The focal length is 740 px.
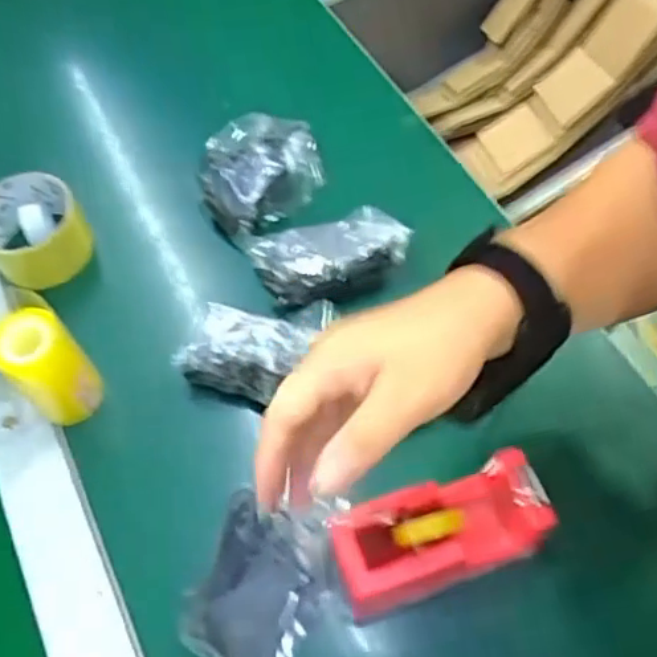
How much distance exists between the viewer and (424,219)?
0.88 m

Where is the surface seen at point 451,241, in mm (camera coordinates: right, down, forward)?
(148, -106, 888)

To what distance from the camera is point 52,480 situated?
21.52 inches

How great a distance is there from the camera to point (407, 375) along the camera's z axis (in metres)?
0.33

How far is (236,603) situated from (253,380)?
151mm

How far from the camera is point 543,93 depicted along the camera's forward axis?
922mm

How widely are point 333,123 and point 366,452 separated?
0.58m

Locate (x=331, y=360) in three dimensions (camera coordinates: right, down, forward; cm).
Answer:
(0.1, 1.3, 32.2)

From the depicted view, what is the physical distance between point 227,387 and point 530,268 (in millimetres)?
274

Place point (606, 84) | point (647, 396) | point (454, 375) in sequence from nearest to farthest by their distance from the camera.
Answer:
point (454, 375) < point (647, 396) < point (606, 84)

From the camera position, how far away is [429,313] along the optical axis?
329 millimetres

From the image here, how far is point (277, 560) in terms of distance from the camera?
48.4 cm

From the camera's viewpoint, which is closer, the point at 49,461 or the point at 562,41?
the point at 49,461

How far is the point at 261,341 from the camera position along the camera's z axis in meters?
0.55

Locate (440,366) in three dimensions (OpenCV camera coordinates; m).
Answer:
(0.049, 0.016, 0.328)

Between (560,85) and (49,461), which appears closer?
(49,461)

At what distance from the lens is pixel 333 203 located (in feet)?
2.82

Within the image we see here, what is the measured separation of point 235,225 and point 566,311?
0.33 metres

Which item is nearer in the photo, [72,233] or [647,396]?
[647,396]

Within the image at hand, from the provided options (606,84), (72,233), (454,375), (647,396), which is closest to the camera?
(454,375)

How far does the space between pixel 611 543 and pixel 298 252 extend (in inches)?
12.16

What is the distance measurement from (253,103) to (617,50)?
1400mm

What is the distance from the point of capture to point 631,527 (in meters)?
0.53
